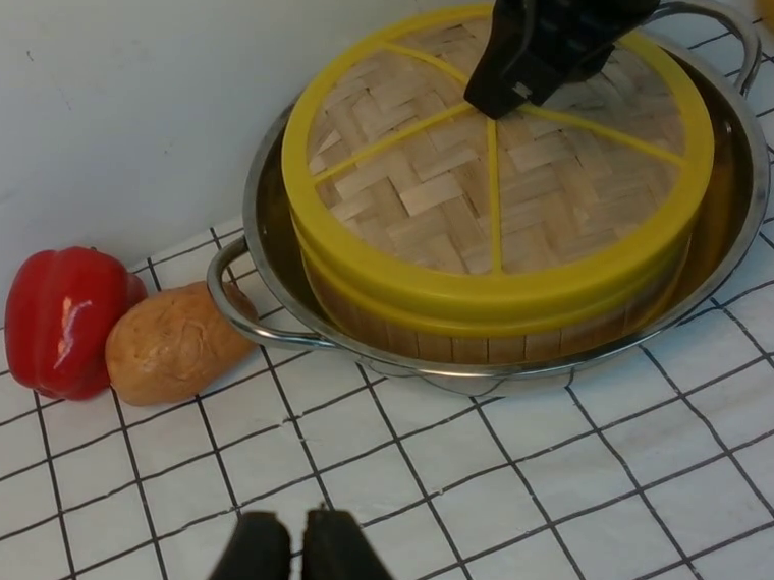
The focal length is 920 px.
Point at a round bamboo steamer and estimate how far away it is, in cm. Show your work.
Location: (494, 231)
Edge pixels: (282, 151), (693, 225)
Size in the image = sqrt((693 - 282)^2 + (225 - 151)^2) = 418 px
Physical size ≈ 21.0 cm
Distance = focal length * physical size / size in the image = 920 * 21.0 / 418 = 46.2 cm
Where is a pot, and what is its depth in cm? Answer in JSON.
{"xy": [733, 206], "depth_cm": 45.9}
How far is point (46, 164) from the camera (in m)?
0.535
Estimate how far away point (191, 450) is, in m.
0.512
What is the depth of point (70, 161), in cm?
54.0
